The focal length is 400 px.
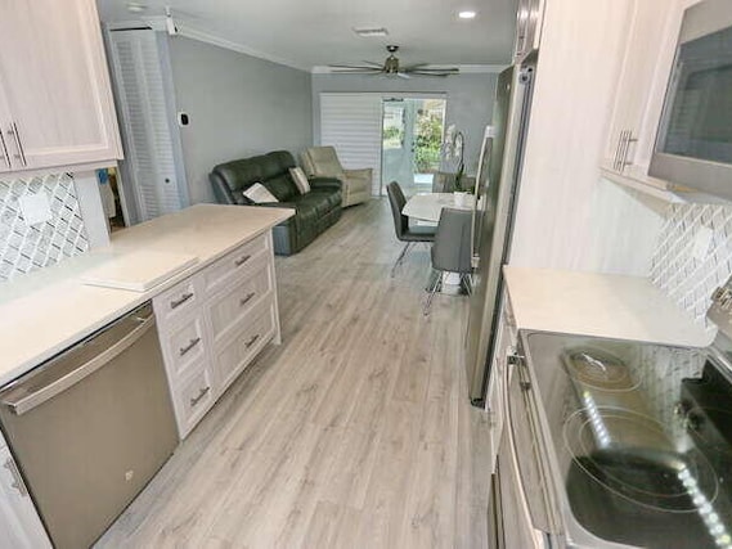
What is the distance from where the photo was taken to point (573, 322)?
140 centimetres

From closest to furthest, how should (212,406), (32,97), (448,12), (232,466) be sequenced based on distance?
1. (32,97)
2. (232,466)
3. (212,406)
4. (448,12)

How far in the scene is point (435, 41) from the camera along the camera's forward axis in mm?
4754

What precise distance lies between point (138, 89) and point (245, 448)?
3.88 metres

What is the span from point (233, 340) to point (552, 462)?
6.06ft

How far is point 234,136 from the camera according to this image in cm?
521

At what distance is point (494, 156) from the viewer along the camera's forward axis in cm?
193

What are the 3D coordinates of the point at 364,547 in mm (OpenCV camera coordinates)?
(-5, 1048, 1541)

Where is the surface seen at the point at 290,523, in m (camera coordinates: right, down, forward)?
(-0.31, 1.01, 1.62)

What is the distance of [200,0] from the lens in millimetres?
3186

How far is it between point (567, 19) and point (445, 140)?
6.27 metres

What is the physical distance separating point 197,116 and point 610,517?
16.0ft

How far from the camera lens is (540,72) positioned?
1.54 m

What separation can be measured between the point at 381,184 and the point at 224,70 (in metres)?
3.87

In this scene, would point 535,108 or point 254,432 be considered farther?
point 254,432

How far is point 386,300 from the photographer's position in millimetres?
3618

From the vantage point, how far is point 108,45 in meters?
4.03

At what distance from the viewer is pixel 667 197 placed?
105 cm

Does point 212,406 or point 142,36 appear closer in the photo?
point 212,406

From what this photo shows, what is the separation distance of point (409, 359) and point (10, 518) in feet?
6.77

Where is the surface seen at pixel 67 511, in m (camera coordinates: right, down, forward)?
(-1.00, 0.80, 1.35)

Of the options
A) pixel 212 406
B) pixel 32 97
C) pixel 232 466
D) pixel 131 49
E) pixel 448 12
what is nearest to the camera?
pixel 32 97
